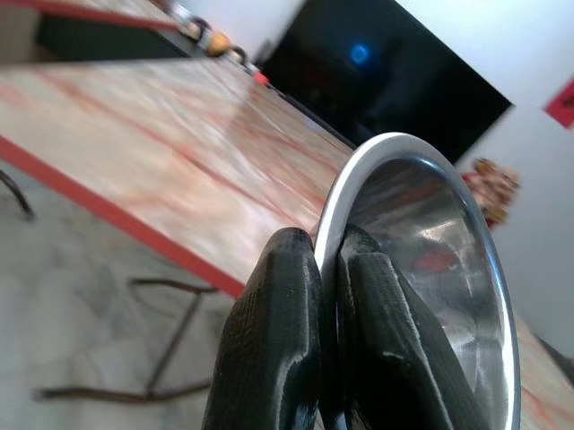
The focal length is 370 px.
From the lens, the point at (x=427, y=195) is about 15.4 centimeters away.
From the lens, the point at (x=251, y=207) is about 37.9 centimeters away.
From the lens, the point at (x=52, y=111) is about 29.9 centimeters away.
